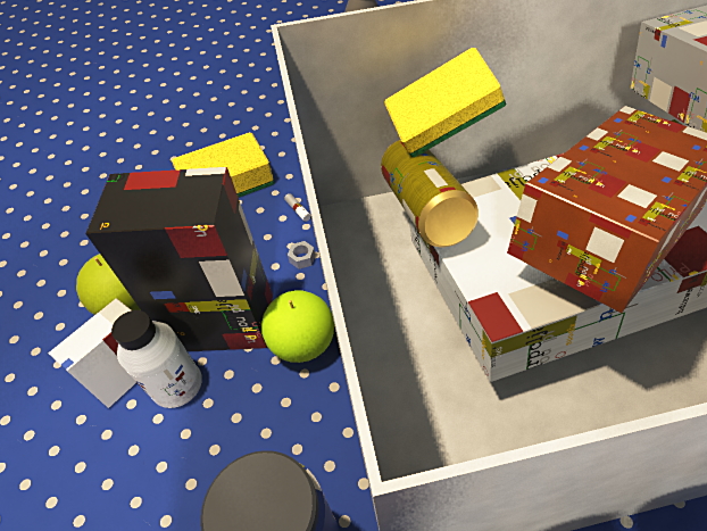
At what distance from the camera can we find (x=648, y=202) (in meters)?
0.351

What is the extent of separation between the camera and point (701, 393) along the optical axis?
44.8 cm

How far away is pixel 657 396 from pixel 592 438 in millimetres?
284

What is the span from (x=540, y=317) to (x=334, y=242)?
0.260 meters

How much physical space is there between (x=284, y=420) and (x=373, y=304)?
0.145 m

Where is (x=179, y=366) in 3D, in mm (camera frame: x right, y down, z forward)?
(-149, 87, 456)

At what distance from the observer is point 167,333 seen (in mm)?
445

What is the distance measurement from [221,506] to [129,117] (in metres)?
0.640

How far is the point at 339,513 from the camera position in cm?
41.6

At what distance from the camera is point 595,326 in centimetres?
42.1

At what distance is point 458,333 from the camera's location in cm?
50.7

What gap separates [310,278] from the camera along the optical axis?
569 millimetres

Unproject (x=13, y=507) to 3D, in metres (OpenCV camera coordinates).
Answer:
(-0.284, 0.203, 0.443)

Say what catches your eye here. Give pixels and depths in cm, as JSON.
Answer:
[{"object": "box", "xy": [97, 356], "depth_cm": 45.3}, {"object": "bottle", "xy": [156, 359], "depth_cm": 43.2}, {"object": "sponge", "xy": [445, 102], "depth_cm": 46.8}, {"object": "can", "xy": [430, 196], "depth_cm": 43.3}]

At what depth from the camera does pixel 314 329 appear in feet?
1.529
